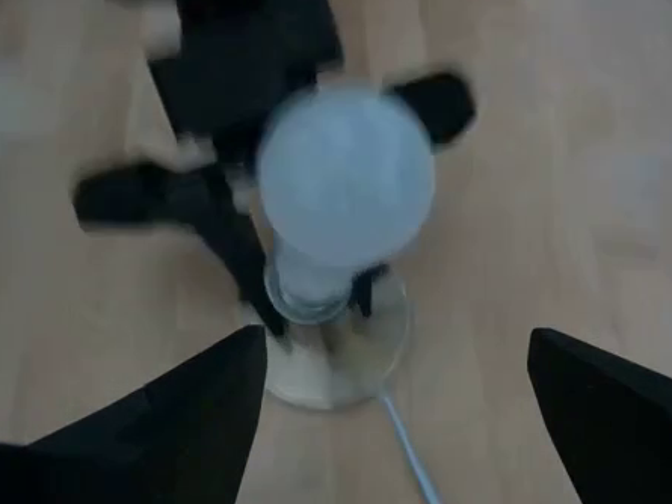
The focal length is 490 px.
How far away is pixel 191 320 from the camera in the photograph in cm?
28.9

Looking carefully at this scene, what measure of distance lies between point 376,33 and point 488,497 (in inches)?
12.75

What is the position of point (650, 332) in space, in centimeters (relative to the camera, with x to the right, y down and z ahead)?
(18.6, 4.8, 28.3)

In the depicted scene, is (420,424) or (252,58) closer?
(252,58)

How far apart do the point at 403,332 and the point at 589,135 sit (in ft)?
0.645

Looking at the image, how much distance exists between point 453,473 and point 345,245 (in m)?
0.163

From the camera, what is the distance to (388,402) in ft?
0.884

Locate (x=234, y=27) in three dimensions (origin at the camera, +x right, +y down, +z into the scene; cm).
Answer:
(-3.5, -7.7, 17.1)

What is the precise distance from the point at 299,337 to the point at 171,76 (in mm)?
160

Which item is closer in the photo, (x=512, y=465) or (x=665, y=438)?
(x=665, y=438)

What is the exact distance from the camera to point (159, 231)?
31.1 cm

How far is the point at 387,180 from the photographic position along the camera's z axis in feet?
0.501

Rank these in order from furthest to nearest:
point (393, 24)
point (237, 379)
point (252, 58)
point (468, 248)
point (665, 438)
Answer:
point (393, 24) > point (468, 248) > point (252, 58) > point (237, 379) > point (665, 438)

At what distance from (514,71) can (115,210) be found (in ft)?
0.960

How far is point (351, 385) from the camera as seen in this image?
0.895ft

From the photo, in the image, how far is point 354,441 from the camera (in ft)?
0.858

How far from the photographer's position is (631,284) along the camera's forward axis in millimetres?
295

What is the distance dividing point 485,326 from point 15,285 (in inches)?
11.08

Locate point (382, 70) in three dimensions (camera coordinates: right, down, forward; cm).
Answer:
(3.5, -13.4, 36.3)

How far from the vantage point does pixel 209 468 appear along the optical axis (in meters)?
0.077

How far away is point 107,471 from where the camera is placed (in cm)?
5.1

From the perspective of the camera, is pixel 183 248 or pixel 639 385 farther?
pixel 183 248

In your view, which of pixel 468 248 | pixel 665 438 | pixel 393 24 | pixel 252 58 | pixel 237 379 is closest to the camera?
pixel 665 438
